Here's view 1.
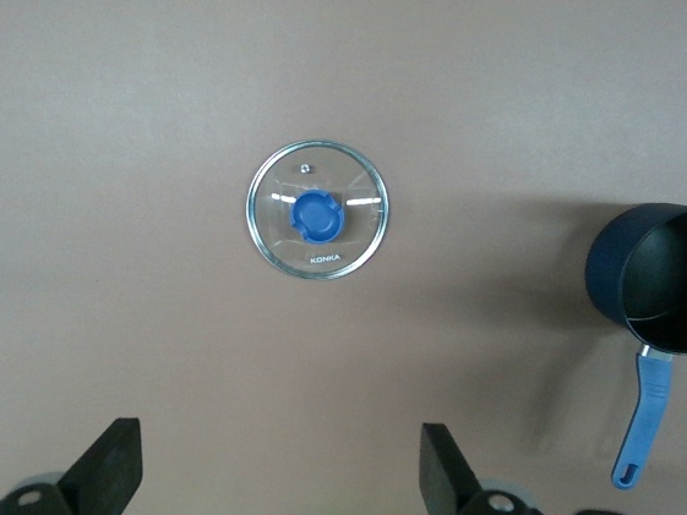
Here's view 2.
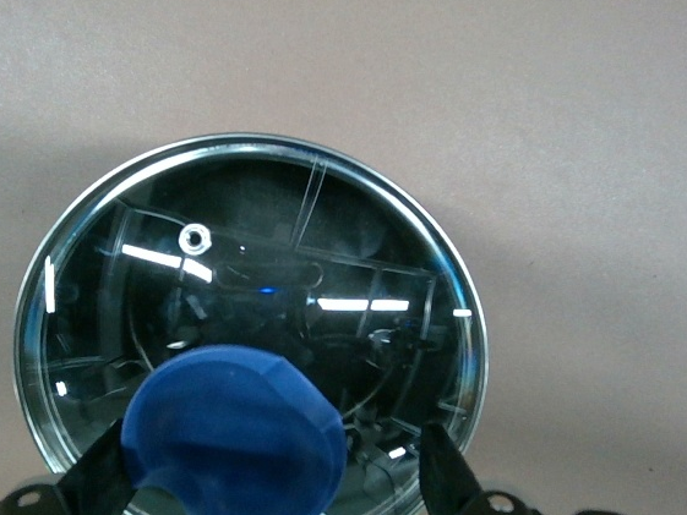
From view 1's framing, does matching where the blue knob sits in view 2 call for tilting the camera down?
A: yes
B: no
B
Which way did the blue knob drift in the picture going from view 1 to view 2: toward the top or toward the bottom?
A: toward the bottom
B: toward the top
A
